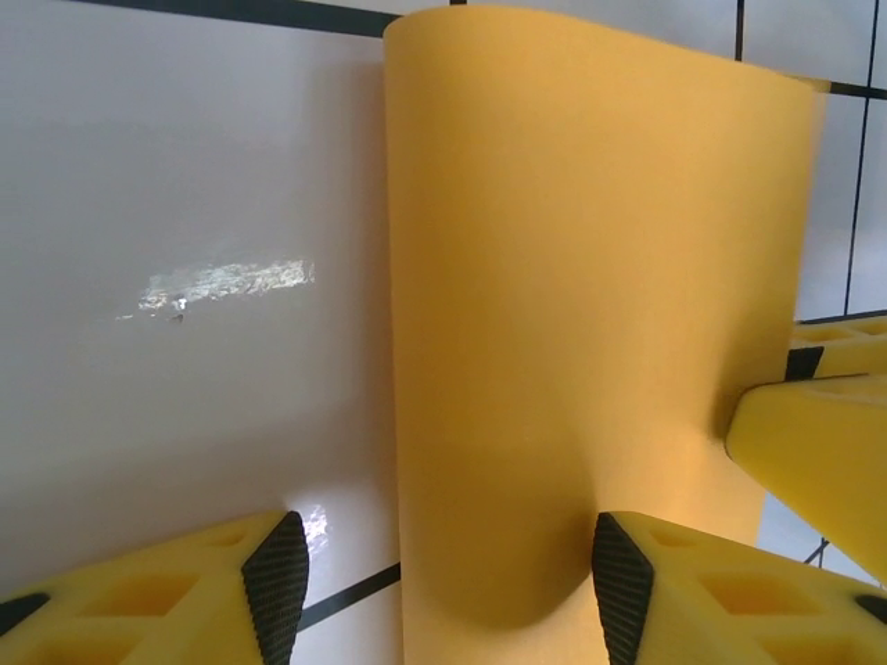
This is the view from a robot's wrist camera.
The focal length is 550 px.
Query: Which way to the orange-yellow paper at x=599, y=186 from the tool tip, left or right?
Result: right
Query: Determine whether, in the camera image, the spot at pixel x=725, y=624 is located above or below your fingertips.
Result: below
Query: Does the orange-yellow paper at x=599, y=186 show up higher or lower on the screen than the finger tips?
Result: higher
